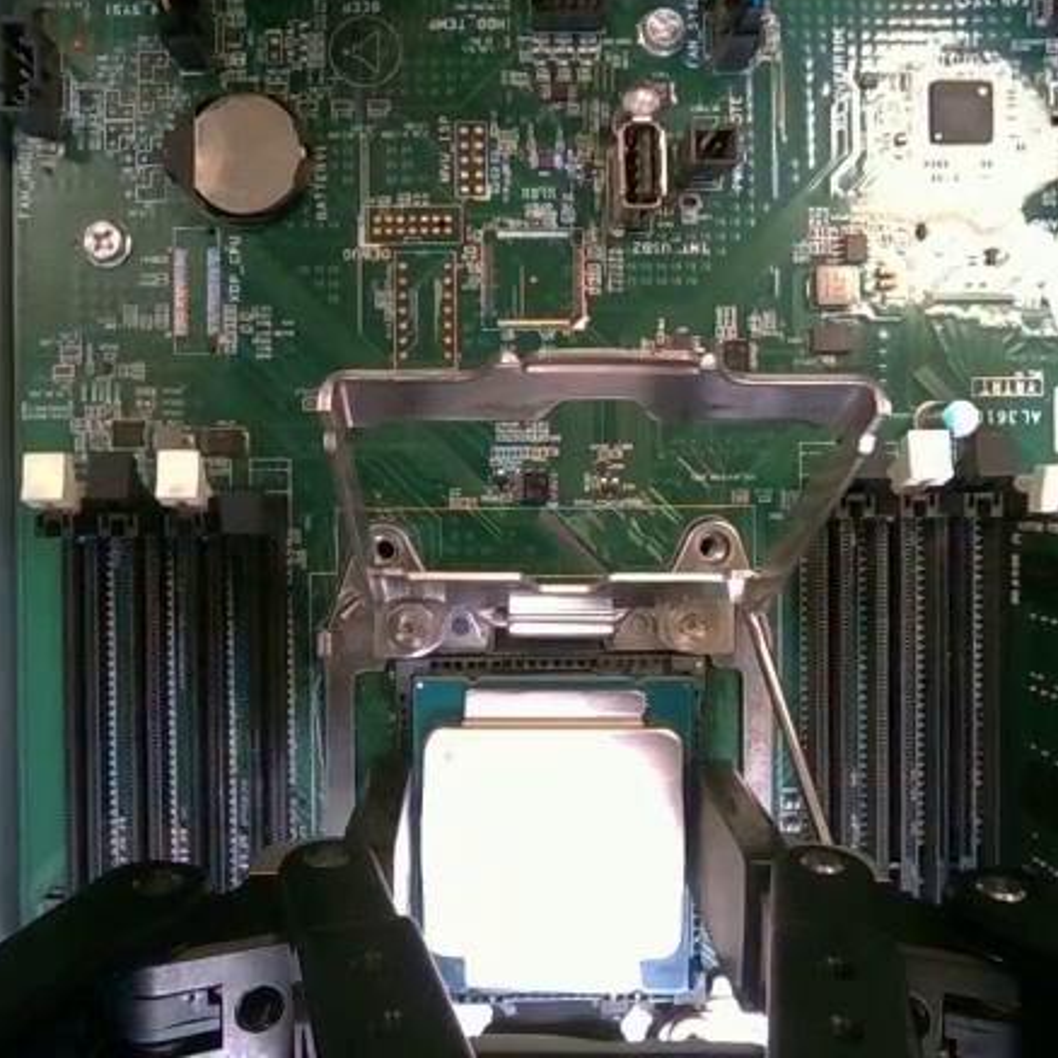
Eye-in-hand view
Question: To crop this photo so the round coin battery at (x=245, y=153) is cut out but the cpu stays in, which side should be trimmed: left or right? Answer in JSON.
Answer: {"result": "left"}

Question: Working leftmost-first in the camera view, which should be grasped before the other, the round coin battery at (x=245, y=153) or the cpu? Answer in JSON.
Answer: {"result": "the round coin battery"}

